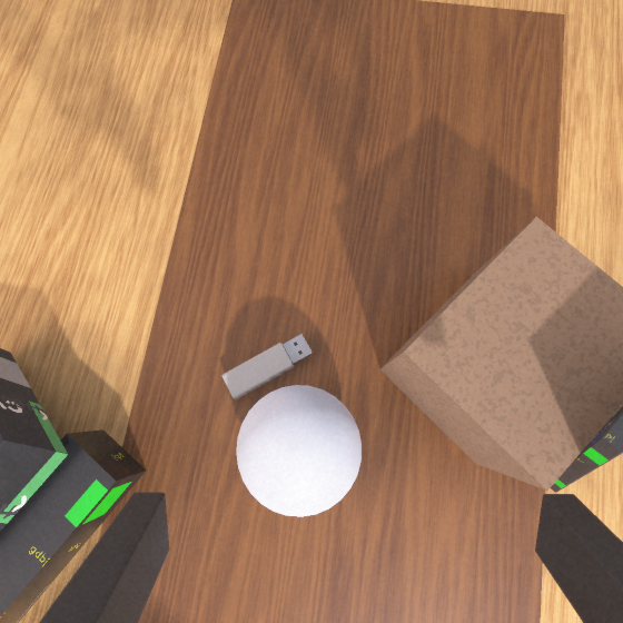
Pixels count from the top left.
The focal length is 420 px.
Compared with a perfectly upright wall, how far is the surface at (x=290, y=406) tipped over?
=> ~48°
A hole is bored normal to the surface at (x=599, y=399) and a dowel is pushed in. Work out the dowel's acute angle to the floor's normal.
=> ~0°
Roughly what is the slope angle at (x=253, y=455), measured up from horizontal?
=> ~39°
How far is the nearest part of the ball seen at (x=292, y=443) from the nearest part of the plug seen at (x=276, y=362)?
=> ~1.3cm
